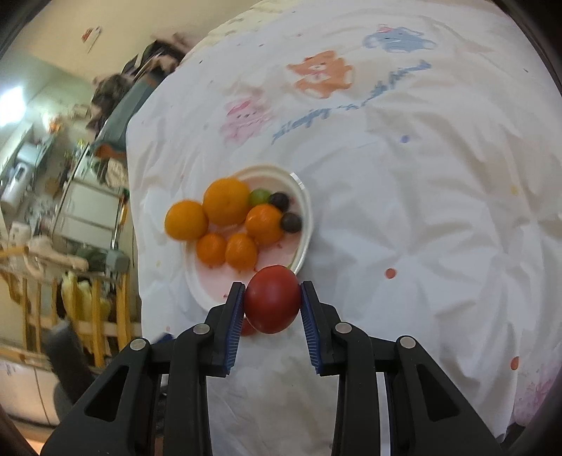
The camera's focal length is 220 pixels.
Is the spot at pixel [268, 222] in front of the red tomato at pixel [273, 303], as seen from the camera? Nope.
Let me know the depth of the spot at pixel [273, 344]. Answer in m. 0.205 m.
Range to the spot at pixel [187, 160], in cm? Roughly 39.2 cm.
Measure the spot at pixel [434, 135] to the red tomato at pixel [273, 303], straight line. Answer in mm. Around 215 mm.
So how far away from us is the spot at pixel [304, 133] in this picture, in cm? That's 25.7 cm.
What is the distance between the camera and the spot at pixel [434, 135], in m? Approximately 0.155 m.
